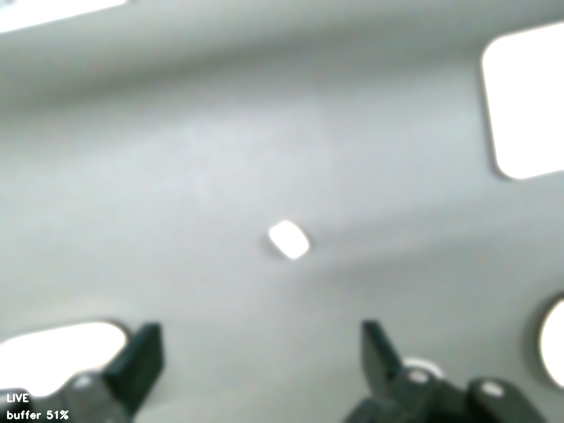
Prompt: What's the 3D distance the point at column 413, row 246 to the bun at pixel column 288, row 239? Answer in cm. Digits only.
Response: 21.1

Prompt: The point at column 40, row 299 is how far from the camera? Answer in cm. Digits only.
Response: 58.6

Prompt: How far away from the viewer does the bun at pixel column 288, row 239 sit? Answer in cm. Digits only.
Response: 55.0

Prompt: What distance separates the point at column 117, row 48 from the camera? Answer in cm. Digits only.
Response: 53.4

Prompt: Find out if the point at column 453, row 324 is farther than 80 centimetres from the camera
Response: no

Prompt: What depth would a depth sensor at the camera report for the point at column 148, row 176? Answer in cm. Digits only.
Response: 55.9

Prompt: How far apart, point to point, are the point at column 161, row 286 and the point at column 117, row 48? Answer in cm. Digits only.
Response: 39.3

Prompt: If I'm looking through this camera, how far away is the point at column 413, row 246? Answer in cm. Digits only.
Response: 57.0

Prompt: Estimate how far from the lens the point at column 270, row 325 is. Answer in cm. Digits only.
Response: 58.9

